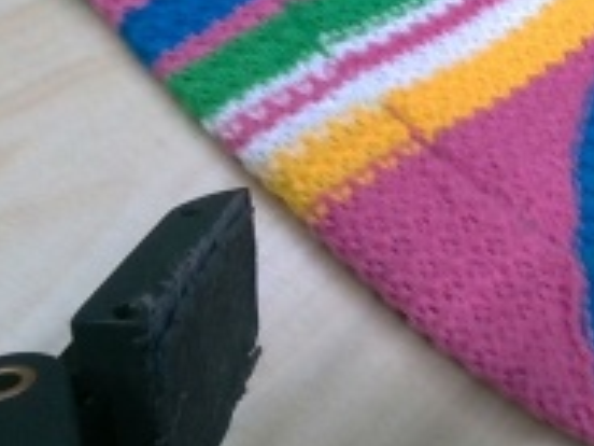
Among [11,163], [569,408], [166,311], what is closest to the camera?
[166,311]

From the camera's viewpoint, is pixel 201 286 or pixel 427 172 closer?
pixel 201 286

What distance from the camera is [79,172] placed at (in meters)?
0.149

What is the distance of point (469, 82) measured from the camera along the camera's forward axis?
15.4 centimetres

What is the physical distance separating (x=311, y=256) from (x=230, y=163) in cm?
2.7

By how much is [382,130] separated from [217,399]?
0.249 feet

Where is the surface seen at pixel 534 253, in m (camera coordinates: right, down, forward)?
(0.046, 0.006, 0.131)

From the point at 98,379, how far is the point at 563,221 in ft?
0.322

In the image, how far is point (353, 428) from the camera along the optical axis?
12.5 cm

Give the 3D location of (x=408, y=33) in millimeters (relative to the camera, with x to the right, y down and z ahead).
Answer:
(26, -44, 161)

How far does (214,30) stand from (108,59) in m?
0.025

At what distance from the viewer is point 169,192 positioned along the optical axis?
147mm

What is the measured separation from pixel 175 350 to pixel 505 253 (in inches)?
3.04

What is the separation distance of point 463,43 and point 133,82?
0.246 feet

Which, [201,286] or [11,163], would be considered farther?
[11,163]

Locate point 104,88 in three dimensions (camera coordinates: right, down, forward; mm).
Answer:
(-41, -29, 160)

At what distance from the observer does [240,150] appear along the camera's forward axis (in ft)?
0.479

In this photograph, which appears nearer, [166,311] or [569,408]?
[166,311]

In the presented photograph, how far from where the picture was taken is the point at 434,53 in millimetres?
158

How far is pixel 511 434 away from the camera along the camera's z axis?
4.90 inches

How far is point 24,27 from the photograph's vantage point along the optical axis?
0.549 ft

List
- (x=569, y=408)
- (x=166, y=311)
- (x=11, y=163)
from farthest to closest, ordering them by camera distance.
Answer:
1. (x=11, y=163)
2. (x=569, y=408)
3. (x=166, y=311)

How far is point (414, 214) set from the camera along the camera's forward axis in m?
0.135
